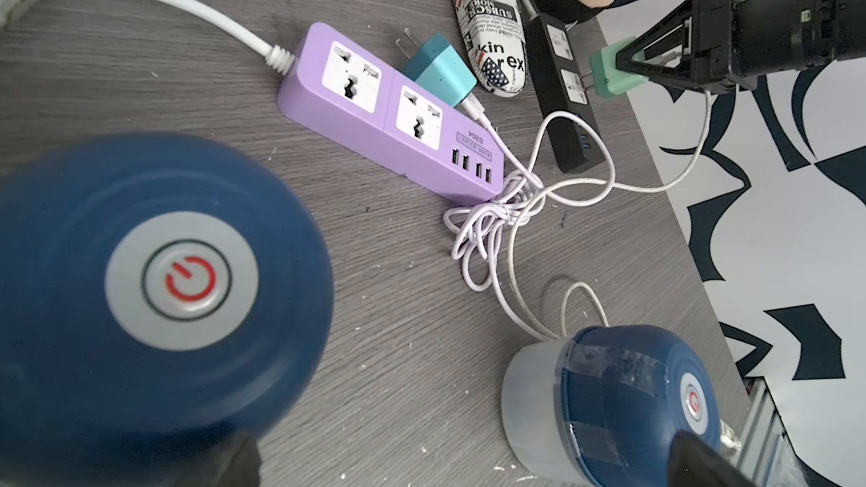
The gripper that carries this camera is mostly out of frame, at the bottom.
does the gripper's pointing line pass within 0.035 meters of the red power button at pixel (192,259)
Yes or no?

no

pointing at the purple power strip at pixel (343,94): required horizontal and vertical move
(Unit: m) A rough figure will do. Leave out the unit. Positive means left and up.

(0.06, 0.04)

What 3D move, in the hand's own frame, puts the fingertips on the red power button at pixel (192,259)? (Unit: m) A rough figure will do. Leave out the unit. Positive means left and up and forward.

(0.06, 0.04, 0.02)

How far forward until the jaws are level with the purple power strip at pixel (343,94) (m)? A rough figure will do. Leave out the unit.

0.19

